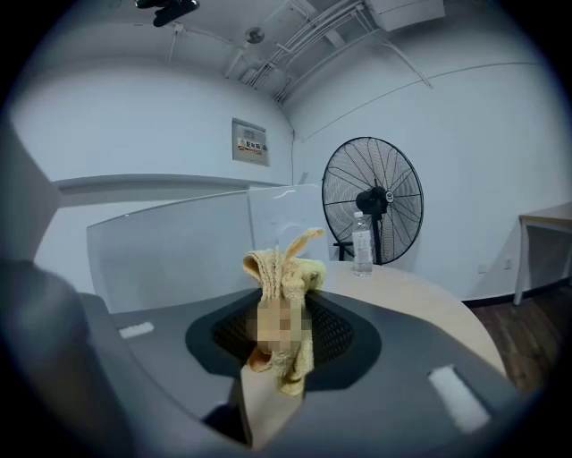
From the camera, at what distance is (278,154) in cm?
157.5

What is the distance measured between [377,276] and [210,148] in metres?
1.45

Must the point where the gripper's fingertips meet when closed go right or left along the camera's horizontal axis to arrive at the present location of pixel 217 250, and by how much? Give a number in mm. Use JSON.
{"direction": "left", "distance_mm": 74}

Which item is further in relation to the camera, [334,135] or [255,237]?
[334,135]

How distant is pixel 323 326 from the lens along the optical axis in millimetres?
68

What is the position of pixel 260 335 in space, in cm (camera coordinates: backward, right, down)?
(-7.6, -1.8, 7.7)

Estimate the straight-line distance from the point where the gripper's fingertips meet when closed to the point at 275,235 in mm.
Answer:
66

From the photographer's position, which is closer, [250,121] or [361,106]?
[361,106]

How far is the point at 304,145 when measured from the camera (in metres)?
1.67

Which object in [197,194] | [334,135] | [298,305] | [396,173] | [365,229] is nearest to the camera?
[298,305]

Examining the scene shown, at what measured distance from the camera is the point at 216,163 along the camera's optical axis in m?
1.05

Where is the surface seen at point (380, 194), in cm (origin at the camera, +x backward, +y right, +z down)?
(-70.5, 56.1, -17.5)

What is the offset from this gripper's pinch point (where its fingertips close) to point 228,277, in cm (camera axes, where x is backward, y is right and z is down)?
(-4.1, -6.2, 1.1)

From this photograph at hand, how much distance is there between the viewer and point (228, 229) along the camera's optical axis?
0.499ft

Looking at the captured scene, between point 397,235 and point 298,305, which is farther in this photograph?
point 397,235

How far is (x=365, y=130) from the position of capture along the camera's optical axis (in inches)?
43.15

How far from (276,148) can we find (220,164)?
800 mm

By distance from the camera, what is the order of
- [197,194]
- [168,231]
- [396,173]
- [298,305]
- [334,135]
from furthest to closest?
[334,135], [197,194], [396,173], [168,231], [298,305]

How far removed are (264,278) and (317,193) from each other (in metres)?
0.13

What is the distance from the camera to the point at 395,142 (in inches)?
36.06

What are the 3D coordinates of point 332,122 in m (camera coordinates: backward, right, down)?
(-1.337, 0.549, -1.193)

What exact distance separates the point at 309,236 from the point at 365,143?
89.5 cm

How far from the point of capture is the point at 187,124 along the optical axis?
875 millimetres

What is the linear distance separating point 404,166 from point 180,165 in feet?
5.04

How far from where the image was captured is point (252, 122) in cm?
136.7

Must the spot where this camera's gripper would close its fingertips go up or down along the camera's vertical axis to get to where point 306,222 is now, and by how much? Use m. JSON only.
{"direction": "up", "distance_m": 0.055}

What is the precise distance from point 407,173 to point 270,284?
933mm
